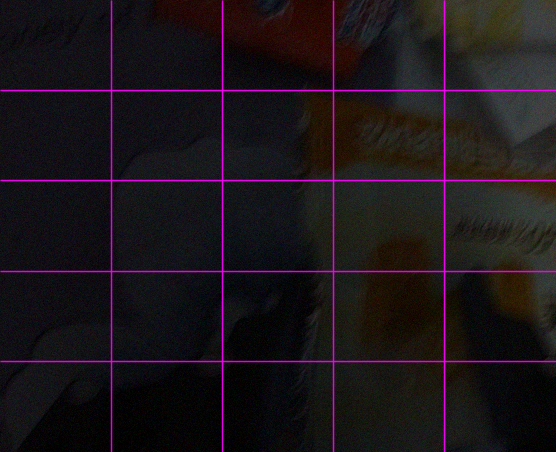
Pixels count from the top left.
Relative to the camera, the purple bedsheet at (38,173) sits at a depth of 13 cm.
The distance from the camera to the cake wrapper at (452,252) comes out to 12 cm.
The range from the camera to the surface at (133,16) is 15 cm.
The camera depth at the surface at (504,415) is 7 cm.
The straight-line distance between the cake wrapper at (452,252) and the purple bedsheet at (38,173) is 13 cm.
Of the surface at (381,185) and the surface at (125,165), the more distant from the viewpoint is the surface at (125,165).
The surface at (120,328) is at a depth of 12 cm.
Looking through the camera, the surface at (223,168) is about 14 cm away.
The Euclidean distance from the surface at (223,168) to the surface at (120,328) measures 6 cm.
